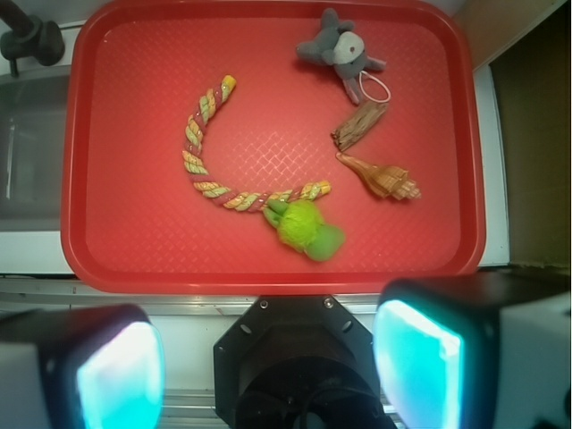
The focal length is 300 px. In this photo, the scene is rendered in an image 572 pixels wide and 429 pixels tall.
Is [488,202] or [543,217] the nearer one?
[543,217]

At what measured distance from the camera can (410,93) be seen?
0.981ft

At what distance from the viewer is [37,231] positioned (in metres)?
0.290

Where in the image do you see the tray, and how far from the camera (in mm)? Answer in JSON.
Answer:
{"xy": [126, 258], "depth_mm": 288}

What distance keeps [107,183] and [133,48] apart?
14.6 centimetres

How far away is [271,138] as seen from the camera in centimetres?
29.4

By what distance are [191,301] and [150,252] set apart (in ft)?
0.208

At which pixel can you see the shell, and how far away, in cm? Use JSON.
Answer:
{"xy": [382, 179], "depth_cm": 26.8}

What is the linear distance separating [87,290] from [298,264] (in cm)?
21.3

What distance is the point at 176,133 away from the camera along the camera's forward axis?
0.294 meters

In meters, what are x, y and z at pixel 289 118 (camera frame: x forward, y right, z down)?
(0.295, 0.018, -0.101)

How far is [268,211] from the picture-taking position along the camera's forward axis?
268mm

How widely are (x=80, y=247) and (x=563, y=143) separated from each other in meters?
0.458

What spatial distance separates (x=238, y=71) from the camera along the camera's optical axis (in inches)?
11.73

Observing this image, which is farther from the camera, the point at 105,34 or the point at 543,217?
the point at 105,34

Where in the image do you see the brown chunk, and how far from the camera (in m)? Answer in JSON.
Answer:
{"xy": [359, 126], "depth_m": 0.279}

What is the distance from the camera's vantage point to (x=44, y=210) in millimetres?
292

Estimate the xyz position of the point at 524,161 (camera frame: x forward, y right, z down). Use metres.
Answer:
(0.278, 0.256, -0.058)

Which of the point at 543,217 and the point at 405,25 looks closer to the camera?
the point at 543,217

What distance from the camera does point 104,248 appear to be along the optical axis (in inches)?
11.34
